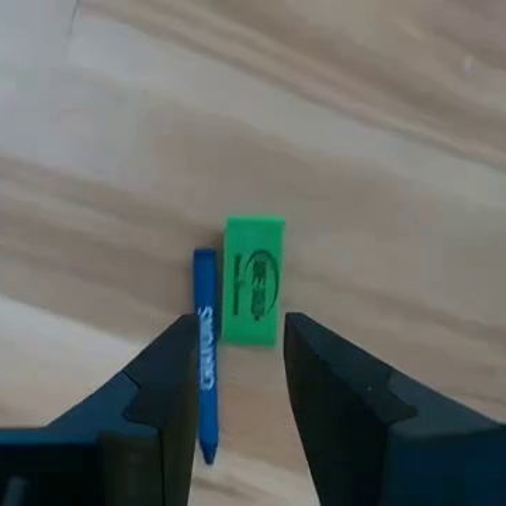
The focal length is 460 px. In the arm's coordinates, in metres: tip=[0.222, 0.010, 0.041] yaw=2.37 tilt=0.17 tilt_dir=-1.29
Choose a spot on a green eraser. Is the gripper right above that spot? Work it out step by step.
Green eraser: pixel (253, 279)
Going straight down, the gripper lands at: (256, 271)
Offset right in the picture ≈ -0.001 m
Offset up in the picture ≈ -0.003 m
Picture right, in the arm's axes = (cos(yaw), sin(yaw)) = (cos(2.37), sin(2.37)) = (-0.717, 0.697)
Picture up, in the arm's axes = (-sin(yaw), cos(yaw)) = (-0.697, -0.717)
Move = offset right * picture right + offset up * picture up = -0.001 * (-0.717, 0.697) + (-0.003) * (-0.697, -0.717) = (0.003, 0.001) m
New position = tip + move = (0.222, 0.010) + (0.003, 0.001) = (0.225, 0.011) m
Length of the move = sqrt(0.003^2 + 0.001^2) = 0.003 m
Lined up (within 0.02 m)? 0.003 < 0.02, so yes
